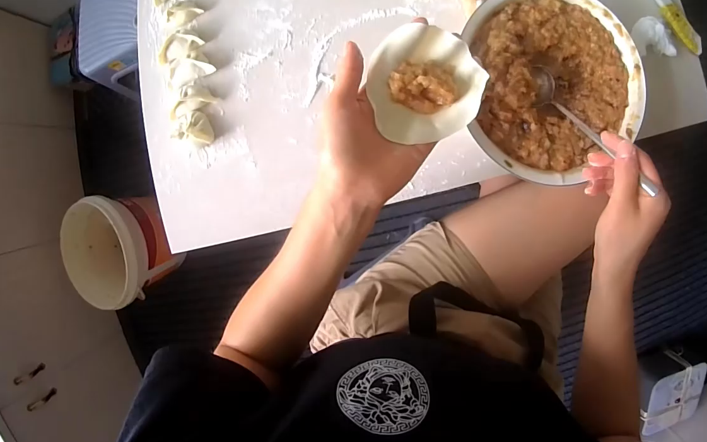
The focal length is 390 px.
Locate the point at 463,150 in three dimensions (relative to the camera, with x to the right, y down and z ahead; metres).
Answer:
(0.125, -0.080, 0.426)

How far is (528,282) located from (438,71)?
29.1 cm

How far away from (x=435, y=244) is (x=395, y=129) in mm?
225

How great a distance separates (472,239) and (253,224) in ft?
0.876

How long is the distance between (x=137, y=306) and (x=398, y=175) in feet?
3.847

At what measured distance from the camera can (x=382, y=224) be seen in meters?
1.098

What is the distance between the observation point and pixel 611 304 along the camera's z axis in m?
0.283

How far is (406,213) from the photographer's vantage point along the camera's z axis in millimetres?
1091

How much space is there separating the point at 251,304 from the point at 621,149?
1.146 feet

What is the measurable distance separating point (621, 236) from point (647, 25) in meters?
0.314

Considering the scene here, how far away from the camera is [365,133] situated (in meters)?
0.285

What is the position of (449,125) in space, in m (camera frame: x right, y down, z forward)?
(0.077, -0.077, 0.299)

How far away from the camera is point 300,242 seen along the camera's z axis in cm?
31.6

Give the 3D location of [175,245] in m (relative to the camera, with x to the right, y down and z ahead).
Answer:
(-0.243, 0.038, 0.489)

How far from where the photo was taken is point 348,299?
485 millimetres

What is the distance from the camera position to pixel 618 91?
337 mm

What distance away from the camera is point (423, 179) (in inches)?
17.18

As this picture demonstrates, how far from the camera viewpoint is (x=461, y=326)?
1.362 feet
